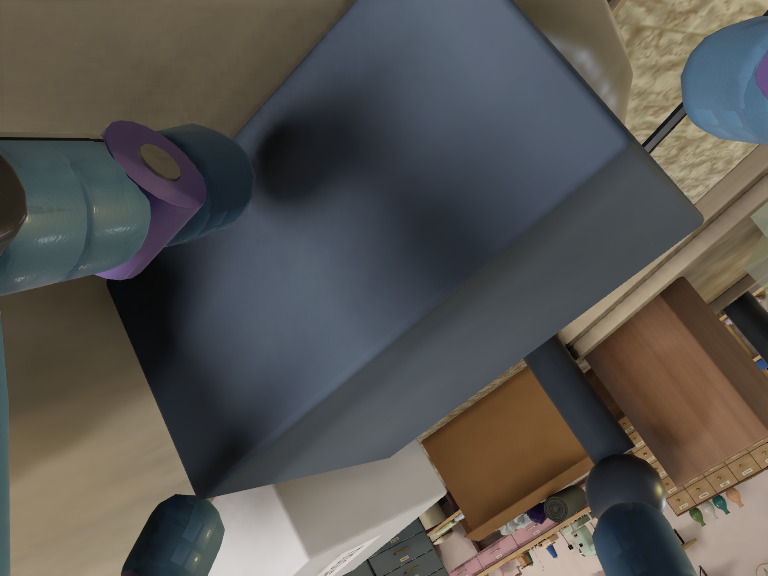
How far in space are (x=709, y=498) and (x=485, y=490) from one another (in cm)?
175.3

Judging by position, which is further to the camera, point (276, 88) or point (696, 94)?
point (276, 88)

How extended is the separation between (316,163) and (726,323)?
5.01 metres

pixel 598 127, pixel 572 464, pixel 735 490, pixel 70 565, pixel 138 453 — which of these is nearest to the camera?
pixel 598 127

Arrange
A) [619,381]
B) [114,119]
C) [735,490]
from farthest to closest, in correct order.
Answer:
[735,490] → [619,381] → [114,119]

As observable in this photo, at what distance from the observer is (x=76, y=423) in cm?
26.6

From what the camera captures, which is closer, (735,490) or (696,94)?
(696,94)

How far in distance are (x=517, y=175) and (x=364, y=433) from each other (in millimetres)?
96

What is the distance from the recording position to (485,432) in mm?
4297

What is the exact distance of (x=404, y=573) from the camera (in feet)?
16.19

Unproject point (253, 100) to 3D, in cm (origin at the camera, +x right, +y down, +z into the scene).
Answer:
(-3.2, -4.6, 17.4)

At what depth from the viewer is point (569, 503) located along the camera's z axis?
3.97 metres

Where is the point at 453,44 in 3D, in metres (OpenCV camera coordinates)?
(0.014, -0.050, 0.147)

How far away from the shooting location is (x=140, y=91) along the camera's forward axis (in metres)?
0.15

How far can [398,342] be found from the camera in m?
0.15

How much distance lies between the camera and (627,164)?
0.14 m

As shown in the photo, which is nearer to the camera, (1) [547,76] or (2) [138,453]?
(1) [547,76]

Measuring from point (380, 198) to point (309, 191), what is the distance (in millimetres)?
20

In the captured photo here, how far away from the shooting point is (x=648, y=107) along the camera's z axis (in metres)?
2.10

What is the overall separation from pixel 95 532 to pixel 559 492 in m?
4.02

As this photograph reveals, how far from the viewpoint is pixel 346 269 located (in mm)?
157

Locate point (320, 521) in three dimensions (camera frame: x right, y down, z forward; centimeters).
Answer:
(-3.3, 12.2, 37.4)

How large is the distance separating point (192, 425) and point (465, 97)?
103mm
